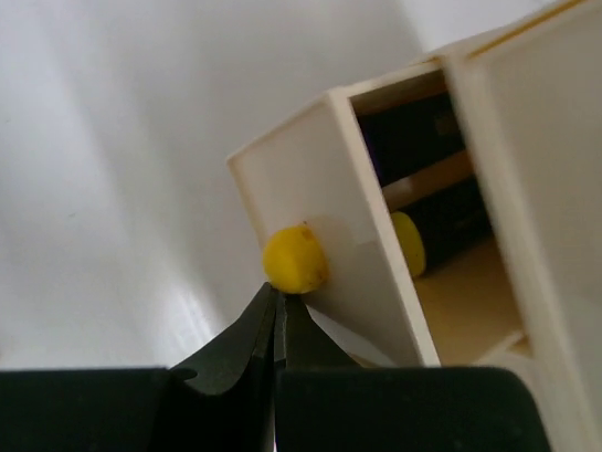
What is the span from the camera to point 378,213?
10.0cm

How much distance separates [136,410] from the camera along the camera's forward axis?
31mm

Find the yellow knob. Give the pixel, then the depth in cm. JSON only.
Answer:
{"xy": [295, 259], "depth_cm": 12.6}

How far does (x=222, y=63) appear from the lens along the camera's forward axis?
0.784 feet

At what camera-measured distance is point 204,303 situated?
230 mm

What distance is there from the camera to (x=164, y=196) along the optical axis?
223 millimetres

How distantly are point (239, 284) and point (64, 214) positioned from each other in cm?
9.3

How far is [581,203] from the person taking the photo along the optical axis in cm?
8.5

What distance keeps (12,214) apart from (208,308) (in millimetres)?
101

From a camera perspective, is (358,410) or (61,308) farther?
(61,308)

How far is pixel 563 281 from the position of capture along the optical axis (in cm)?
9.5

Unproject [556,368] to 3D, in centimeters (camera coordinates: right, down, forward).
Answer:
(6.3, 3.5, 10.6)

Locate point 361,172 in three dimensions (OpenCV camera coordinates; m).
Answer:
(0.014, -0.012, 0.099)

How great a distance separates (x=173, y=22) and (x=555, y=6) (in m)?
0.200

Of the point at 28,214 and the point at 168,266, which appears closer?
the point at 28,214

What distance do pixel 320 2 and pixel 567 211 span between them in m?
0.228

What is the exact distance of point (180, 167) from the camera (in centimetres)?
22.7

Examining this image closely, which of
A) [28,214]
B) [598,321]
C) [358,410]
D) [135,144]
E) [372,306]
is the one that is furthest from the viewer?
[135,144]
